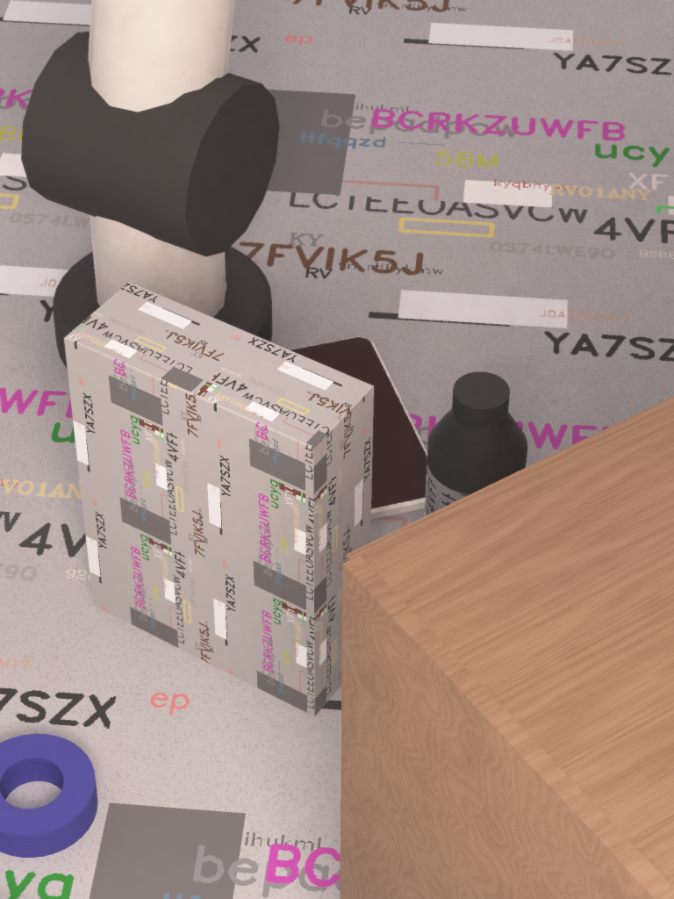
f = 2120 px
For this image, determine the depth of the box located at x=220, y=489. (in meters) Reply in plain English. Estimated at 1.046 m.
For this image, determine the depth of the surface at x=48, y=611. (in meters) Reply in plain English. Estimated at 1.174 m.
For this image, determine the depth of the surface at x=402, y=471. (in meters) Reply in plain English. Estimated at 1.246 m.
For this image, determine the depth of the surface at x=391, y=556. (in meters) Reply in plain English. Estimated at 0.765 m.
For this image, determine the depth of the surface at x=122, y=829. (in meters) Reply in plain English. Estimated at 1.067 m.
